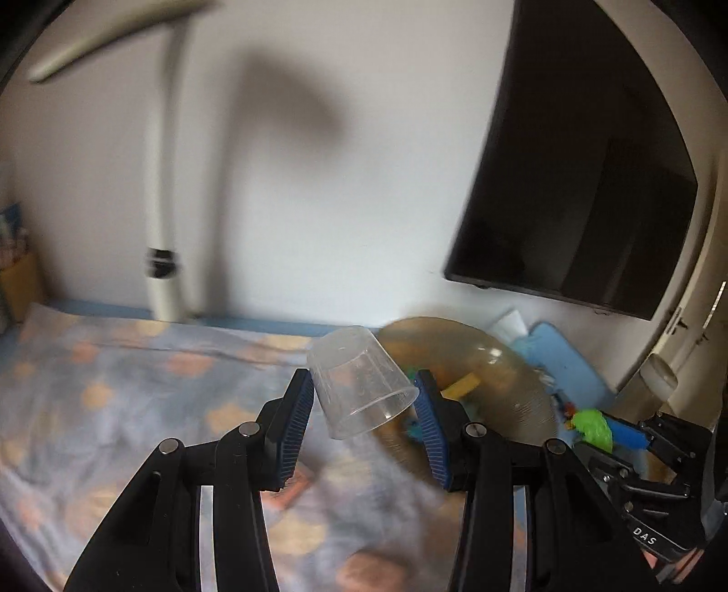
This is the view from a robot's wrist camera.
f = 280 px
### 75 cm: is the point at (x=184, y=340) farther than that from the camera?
Nope.

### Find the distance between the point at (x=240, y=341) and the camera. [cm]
Maybe 34.0 cm.

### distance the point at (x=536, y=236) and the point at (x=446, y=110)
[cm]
Looks like 20.3 cm.

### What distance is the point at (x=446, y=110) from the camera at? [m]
0.289 m from the camera.

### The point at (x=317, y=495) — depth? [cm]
Its depth is about 22.2 cm.

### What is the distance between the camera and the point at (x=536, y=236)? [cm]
Depth: 30.4 cm.

